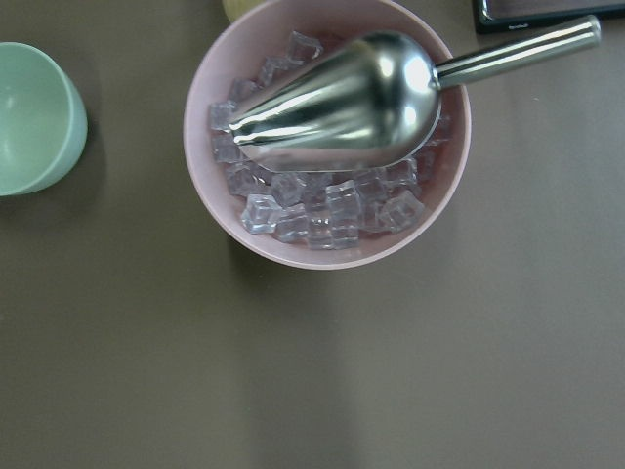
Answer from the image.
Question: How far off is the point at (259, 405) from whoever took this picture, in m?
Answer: 0.404

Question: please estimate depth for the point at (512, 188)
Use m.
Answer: 0.397

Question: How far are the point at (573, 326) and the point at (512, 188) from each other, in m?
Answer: 0.128

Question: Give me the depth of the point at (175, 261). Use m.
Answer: 0.422

